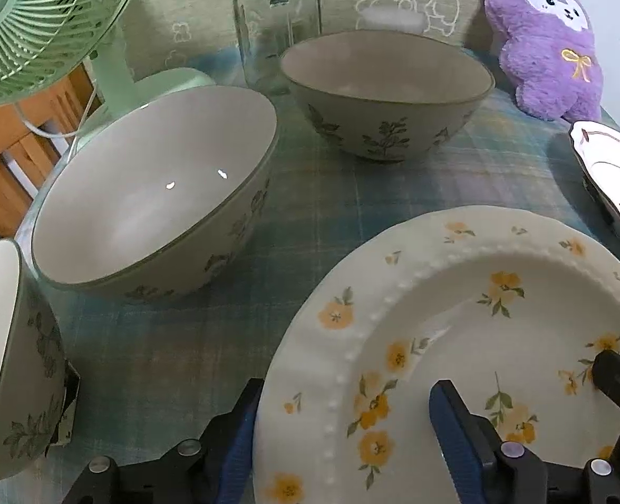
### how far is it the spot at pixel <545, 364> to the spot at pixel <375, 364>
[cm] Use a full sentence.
Going straight from the spot at pixel <545, 364> to the spot at pixel <375, 364> covers 8.3 cm.

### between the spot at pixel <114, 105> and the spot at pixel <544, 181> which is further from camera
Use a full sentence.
Comparing the spot at pixel <544, 181> and the spot at pixel <114, 105>, the more distant object is the spot at pixel <114, 105>.

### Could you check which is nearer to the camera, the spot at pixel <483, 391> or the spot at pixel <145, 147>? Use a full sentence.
Between the spot at pixel <483, 391> and the spot at pixel <145, 147>, the lens is nearest to the spot at pixel <483, 391>.

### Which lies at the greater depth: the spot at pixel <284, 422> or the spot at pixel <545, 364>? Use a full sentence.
Depth comparison of the spot at pixel <284, 422> and the spot at pixel <545, 364>: the farther is the spot at pixel <545, 364>.

